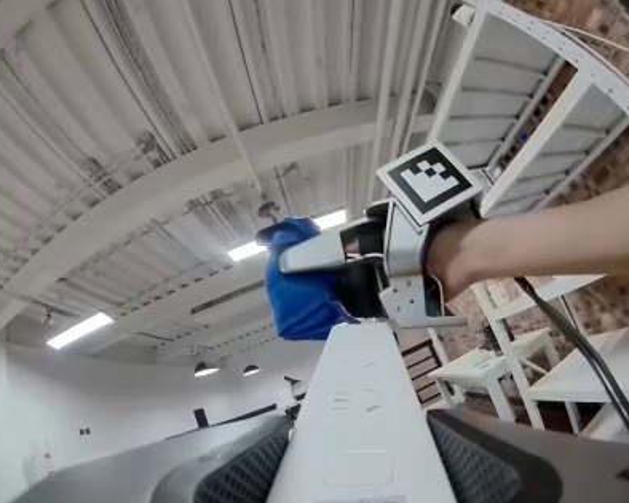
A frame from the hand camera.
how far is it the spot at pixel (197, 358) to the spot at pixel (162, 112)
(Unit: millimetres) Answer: roughly 4376 mm
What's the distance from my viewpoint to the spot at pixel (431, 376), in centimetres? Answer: roughly 163.9 cm
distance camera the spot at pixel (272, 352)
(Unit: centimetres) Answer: roughly 426.9 cm
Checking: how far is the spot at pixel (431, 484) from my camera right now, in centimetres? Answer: roughly 4.8 cm
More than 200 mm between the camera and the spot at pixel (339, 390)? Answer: nope
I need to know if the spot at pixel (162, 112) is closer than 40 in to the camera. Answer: nope
